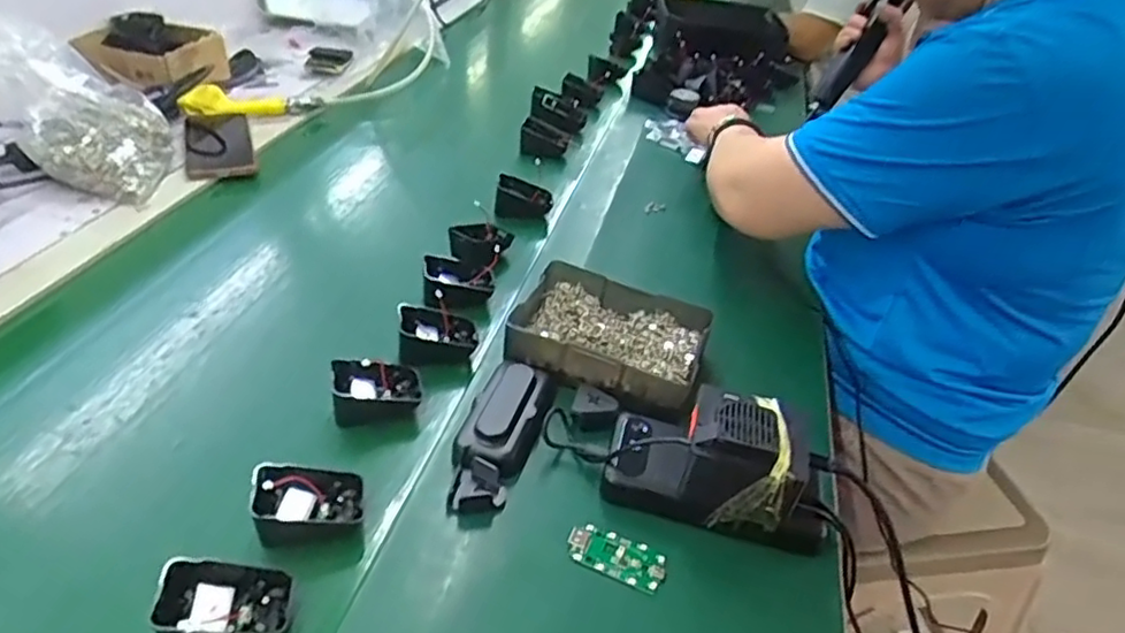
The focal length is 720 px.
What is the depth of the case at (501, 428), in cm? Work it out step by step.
Edge pixels: (531, 366), (457, 513)
Real span ~ 12.3 cm
Span in pixels = sqrt((531 - 457)**2 + (513 - 366)**2) = 165 px
Depth = focal length * real span / span in pixels = 720 * 12.3 / 165 = 53.7 cm
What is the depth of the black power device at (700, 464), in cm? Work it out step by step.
Edge pixels: (601, 475), (825, 535)
Real span ~ 16.2 cm
Span in pixels = sqrt((825 - 601)**2 + (535 - 475)**2) = 232 px
Depth = focal length * real span / span in pixels = 720 * 16.2 / 232 = 50.3 cm
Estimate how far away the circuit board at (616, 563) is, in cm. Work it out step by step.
Edge pixels: (568, 535), (665, 578)
Real span ~ 7.0 cm
Span in pixels = sqrt((665 - 568)**2 + (578 - 535)**2) = 106 px
Depth = focal length * real span / span in pixels = 720 * 7.0 / 106 = 47.5 cm
